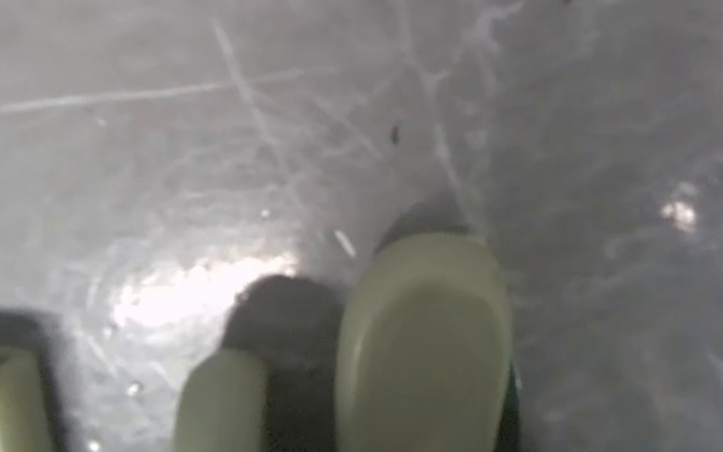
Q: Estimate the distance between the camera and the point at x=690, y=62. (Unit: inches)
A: 2.9 inches
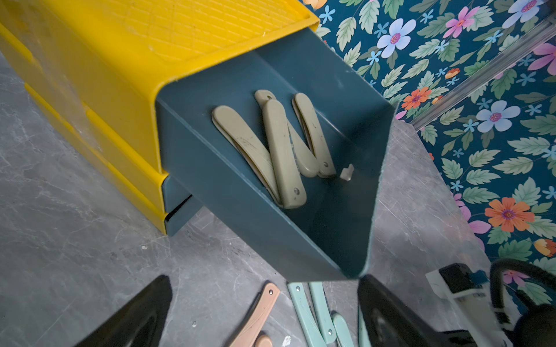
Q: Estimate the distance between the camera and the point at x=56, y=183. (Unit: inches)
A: 9.2 inches
